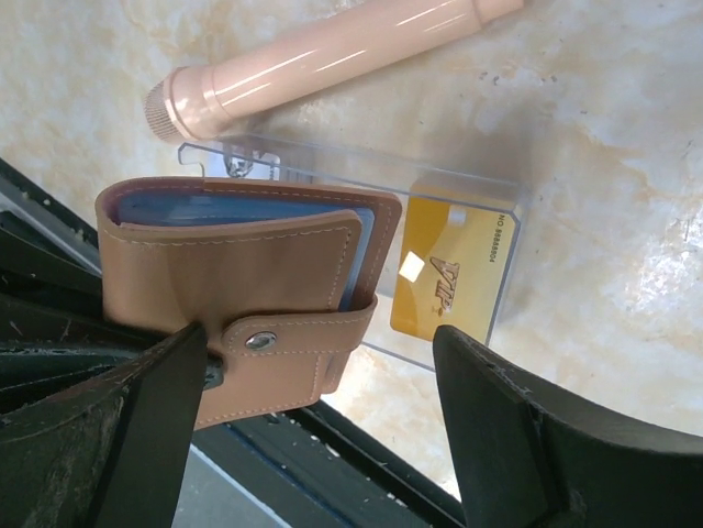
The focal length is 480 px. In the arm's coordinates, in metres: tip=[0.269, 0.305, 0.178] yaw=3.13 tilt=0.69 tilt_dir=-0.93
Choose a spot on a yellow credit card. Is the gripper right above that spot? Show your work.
Yellow credit card: pixel (456, 235)
Going straight down, the gripper lands at: (327, 325)
Error right in the image ≈ 0.016 m
Error up in the image ≈ 0.004 m
Image right, in the arm's axes = (cos(yaw), sin(yaw)) = (cos(3.13), sin(3.13)) = (-1.000, 0.012)
Image up, in the arm's axes = (-sin(yaw), cos(yaw)) = (-0.012, -1.000)
Move = error right * image right + error up * image up = 0.016 * (-1.000, 0.012) + 0.004 * (-0.012, -1.000) = (-0.016, -0.004) m
Target = tip + move = (0.269, 0.305) + (-0.016, -0.004) = (0.253, 0.301) m
Distance to move = sqrt((-0.016)^2 + (-0.004)^2) = 0.016 m
Lined up (within 0.02 m)? 0.016 < 0.02, so yes
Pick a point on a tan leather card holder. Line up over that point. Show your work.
Tan leather card holder: pixel (248, 277)
Going straight down, the gripper lands at: (327, 325)
Error right in the image ≈ -0.013 m
Error up in the image ≈ 0.022 m
Image right, in the arm's axes = (cos(yaw), sin(yaw)) = (cos(3.13), sin(3.13)) = (-1.000, 0.012)
Image up, in the arm's axes = (-sin(yaw), cos(yaw)) = (-0.012, -1.000)
Move = error right * image right + error up * image up = -0.013 * (-1.000, 0.012) + 0.022 * (-0.012, -1.000) = (0.013, -0.022) m
Target = tip + move = (0.269, 0.305) + (0.013, -0.022) = (0.282, 0.283) m
Distance to move = sqrt(0.013^2 + (-0.022)^2) = 0.026 m
Lined up before moving (within 0.02 m)? 0.026 >= 0.02, so no
